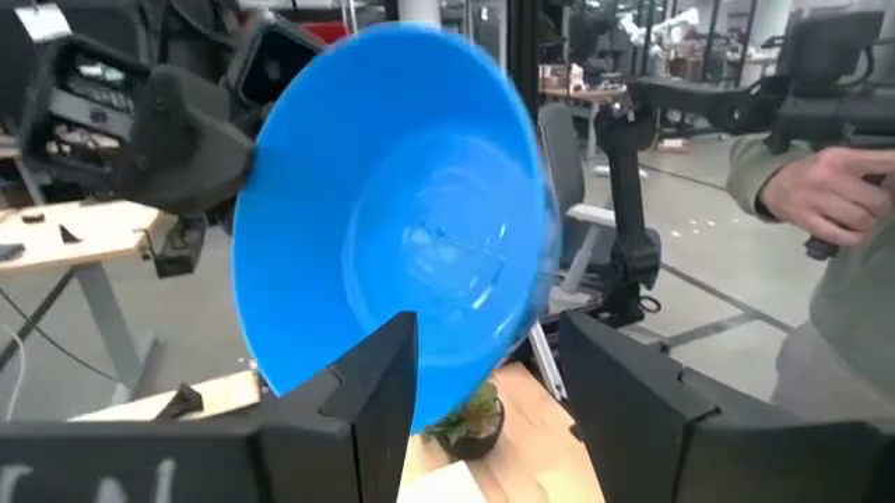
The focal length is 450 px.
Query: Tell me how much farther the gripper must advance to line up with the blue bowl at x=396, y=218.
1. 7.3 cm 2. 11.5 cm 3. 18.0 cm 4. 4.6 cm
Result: 1
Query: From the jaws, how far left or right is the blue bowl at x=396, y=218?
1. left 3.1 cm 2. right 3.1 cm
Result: 1
